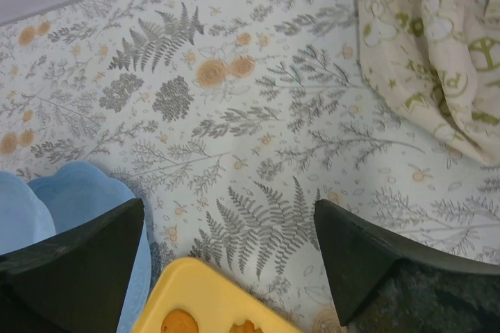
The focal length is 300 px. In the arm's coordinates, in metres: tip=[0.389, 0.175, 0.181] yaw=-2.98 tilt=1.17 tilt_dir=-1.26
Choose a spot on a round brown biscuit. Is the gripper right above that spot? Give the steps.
Round brown biscuit: at (178, 317)
Going straight down, the gripper lands at: (287, 230)
Error right in the image ~ -0.120 m
Error up in the image ~ -0.089 m
Image right, in the arm's axes = (cos(yaw), sin(yaw)) = (cos(-2.98), sin(-2.98)) = (-0.987, -0.161)
Image up, in the arm's axes = (-sin(yaw), cos(yaw)) = (0.161, -0.987)
Move = error right * image right + error up * image up = -0.120 * (-0.987, -0.161) + (-0.089) * (0.161, -0.987) = (0.104, 0.107) m
Goal = tip + move = (0.389, 0.175) + (0.104, 0.107) = (0.493, 0.282) m
Length of the move = sqrt(0.104**2 + 0.107**2) = 0.149 m
Lined up (within 0.02 m)? 0.149 >= 0.02, so no
